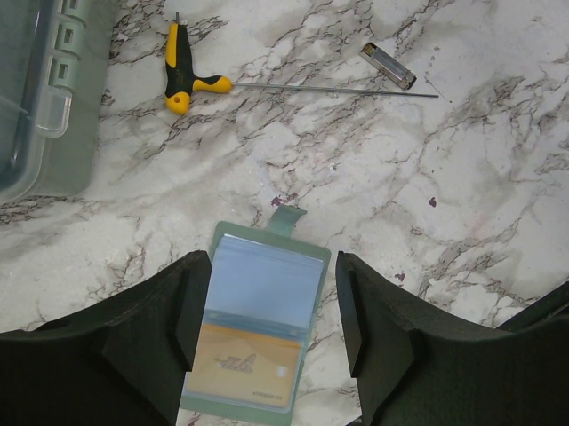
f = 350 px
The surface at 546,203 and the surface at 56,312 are 472 millimeters apart.
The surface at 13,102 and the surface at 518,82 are 430 millimeters apart.
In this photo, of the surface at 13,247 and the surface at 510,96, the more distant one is the surface at 510,96.
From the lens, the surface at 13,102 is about 171 millimeters away.
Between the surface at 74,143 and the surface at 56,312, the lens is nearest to the surface at 74,143.
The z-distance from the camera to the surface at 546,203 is 357 millimeters.
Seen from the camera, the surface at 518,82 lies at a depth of 360 millimeters.
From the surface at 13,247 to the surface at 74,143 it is 112 millimeters.
